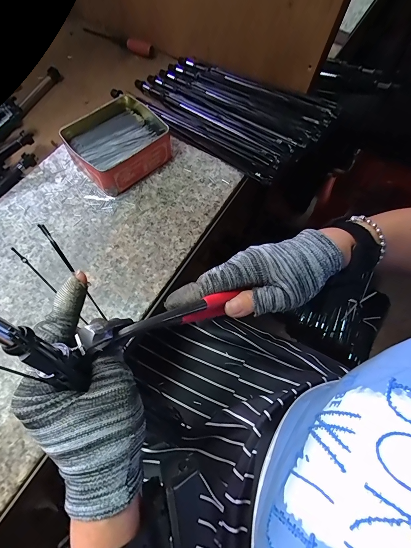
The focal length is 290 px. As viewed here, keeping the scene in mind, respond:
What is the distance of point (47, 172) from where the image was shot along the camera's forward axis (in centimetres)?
40.8

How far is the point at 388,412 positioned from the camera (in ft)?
0.690

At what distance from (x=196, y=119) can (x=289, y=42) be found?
18.4cm

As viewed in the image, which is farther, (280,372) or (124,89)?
(124,89)

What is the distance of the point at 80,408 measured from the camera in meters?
0.163

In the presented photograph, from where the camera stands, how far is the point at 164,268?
357mm

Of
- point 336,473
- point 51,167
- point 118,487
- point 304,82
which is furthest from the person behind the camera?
point 304,82

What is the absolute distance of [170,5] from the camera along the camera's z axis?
0.481 meters

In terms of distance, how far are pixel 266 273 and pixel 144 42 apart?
56.2 cm

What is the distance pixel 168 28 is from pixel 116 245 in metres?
0.434

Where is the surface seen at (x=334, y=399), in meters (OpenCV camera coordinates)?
(0.116, 0.113, 0.256)

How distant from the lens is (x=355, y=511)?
183mm

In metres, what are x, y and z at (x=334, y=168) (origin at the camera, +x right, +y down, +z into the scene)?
(0.513, -0.419, 1.131)

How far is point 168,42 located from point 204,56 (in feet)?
0.239

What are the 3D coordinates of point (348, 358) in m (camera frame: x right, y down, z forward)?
(0.523, 0.310, 1.044)

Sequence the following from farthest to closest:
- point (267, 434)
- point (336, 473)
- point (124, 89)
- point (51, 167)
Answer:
point (124, 89) → point (51, 167) → point (267, 434) → point (336, 473)

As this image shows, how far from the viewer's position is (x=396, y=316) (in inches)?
43.22

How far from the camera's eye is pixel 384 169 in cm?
89.7

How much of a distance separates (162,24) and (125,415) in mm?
633

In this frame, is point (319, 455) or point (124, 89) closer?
point (319, 455)

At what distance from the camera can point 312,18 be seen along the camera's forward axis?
1.302 feet

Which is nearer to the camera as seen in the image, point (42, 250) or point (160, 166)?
point (42, 250)

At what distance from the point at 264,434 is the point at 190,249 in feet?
0.808
